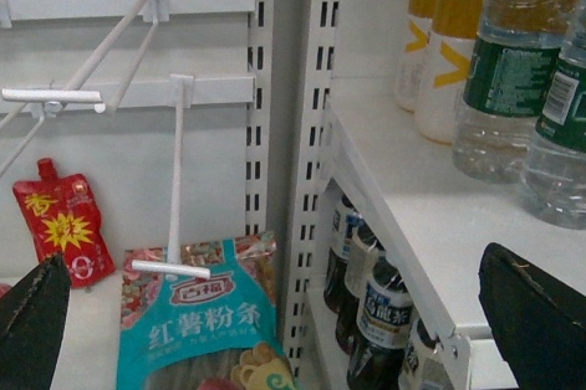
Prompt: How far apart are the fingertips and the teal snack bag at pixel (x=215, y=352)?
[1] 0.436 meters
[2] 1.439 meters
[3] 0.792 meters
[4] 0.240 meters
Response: [1] 0.436 meters

